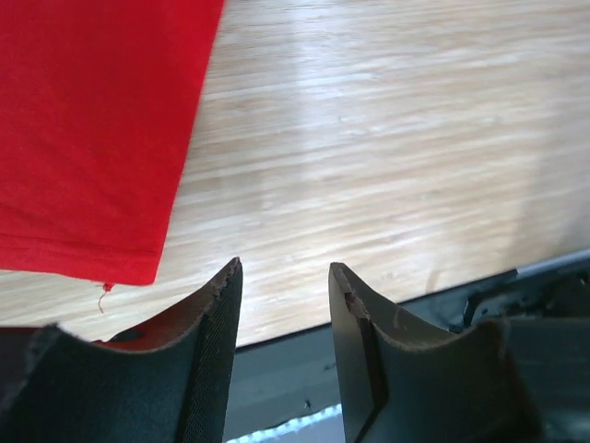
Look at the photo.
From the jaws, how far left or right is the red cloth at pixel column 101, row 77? left by 6.8 centimeters
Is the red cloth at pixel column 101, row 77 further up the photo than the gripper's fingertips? yes
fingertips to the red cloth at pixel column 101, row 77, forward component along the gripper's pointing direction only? approx. 4.4 centimeters
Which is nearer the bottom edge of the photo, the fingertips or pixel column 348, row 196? the fingertips
